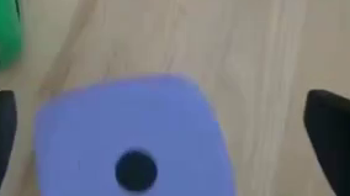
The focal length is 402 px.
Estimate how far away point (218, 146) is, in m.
0.165
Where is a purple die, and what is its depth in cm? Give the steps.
Location: (138, 166)
Endpoints: (37, 166), (231, 166)
Apparent size = 231 - 37 = 194 px
Actual size ~ 7.8 cm
Depth = focal length * actual size / apparent size = 402 * 7.8 / 194 = 16.2 cm
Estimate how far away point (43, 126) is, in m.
0.162
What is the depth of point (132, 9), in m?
0.264
